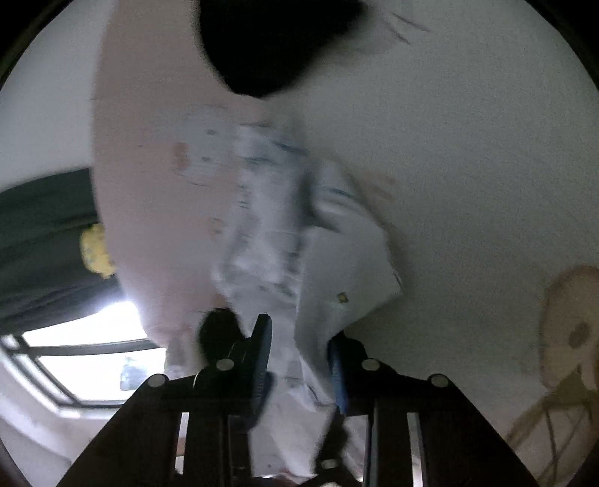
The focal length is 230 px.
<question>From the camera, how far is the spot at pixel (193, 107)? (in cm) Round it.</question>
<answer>38 centimetres.</answer>
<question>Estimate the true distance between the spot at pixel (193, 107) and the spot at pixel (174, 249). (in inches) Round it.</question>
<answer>14 inches.</answer>
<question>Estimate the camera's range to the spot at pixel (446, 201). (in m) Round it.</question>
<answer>0.08 metres.</answer>
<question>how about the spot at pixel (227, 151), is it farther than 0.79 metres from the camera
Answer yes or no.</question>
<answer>No.</answer>
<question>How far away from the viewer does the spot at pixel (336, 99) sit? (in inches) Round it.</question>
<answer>5 inches.</answer>
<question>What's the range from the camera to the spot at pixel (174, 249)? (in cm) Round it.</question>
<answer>56 centimetres.</answer>
